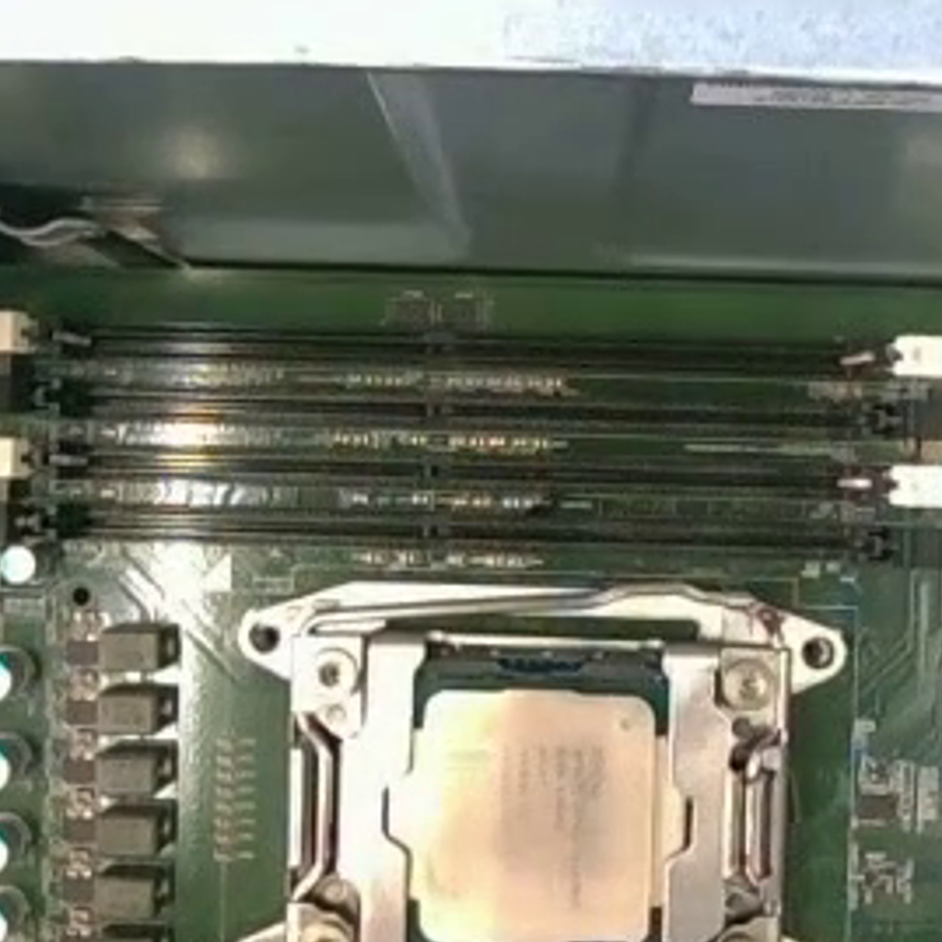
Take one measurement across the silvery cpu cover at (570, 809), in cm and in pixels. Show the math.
Actual size ≈ 8.2 cm
Edge pixels: (289, 802), (783, 816)
Apparent size = sqrt((783 - 289)^2 + (816 - 802)^2) = 494 px
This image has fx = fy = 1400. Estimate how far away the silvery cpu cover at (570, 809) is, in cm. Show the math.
Depth = focal length * actual size / apparent size = 1400 * 8.2 / 494 = 23.2 cm
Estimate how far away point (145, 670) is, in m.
0.23
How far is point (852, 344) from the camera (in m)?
0.23
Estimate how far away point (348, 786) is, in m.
0.23
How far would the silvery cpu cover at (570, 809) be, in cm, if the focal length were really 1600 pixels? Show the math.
Depth = focal length * actual size / apparent size = 1600 * 8.2 / 494 = 26.6 cm
